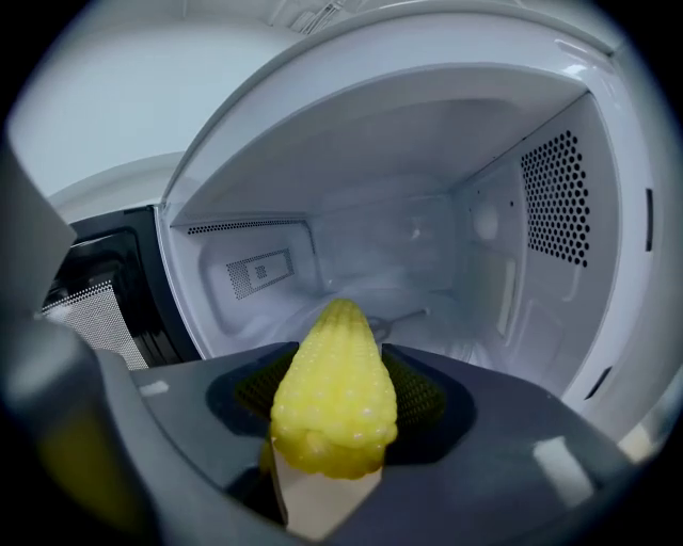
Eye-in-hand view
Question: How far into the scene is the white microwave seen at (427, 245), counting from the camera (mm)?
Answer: 282 millimetres

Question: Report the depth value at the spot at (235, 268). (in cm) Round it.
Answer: 21 centimetres

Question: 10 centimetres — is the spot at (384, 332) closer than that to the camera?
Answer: no

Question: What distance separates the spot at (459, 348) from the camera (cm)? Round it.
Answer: 14 centimetres

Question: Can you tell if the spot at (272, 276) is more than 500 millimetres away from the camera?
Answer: no

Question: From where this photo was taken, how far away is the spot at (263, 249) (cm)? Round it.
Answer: 26 centimetres

